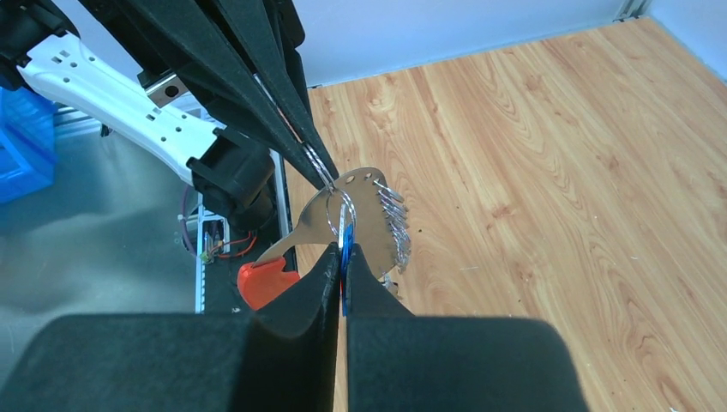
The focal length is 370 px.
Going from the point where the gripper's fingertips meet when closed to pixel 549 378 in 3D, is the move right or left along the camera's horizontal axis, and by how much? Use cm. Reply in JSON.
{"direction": "right", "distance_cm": 2.2}

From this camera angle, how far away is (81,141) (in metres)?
0.641

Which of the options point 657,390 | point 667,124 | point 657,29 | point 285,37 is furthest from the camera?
point 657,29

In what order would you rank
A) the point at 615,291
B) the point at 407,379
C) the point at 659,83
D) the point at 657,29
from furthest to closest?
1. the point at 657,29
2. the point at 659,83
3. the point at 615,291
4. the point at 407,379

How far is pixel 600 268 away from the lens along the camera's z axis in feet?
1.455

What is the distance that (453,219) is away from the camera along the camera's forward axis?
49.7 centimetres

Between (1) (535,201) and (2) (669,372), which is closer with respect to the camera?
(2) (669,372)

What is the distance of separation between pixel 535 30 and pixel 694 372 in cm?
62.0

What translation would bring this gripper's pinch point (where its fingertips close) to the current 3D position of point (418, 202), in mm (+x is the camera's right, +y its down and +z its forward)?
(88, -22, 367)

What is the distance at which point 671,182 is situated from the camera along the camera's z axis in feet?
1.627

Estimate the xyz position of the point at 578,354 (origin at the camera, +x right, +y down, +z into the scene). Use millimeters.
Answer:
(237, 163, 397)

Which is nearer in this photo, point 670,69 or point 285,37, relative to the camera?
point 285,37

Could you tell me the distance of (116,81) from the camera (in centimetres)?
38.7

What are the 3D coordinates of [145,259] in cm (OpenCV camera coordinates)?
(-29.7, 7.7, 50.6)

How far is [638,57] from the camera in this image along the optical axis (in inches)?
24.67

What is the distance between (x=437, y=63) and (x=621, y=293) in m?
0.460

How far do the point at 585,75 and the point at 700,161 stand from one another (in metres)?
0.211

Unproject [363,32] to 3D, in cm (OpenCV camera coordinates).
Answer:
(0.5, -30.6, 65.7)

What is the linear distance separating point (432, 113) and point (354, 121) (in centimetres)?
12.8

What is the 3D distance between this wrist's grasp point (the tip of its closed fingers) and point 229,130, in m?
0.314

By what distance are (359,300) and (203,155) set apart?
1.172ft

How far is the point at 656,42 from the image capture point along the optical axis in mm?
643

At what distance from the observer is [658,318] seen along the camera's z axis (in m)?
0.408

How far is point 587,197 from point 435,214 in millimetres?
206

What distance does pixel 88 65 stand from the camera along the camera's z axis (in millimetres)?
381

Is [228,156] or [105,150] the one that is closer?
[228,156]

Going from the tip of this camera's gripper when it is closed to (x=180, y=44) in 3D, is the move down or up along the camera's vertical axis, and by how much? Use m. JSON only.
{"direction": "up", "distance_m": 0.071}
